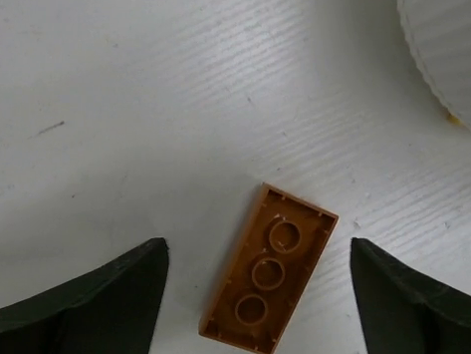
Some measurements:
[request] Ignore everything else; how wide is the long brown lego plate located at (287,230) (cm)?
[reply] approx. 3.4 centimetres
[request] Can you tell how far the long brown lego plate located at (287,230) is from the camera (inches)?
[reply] approx. 6.3 inches
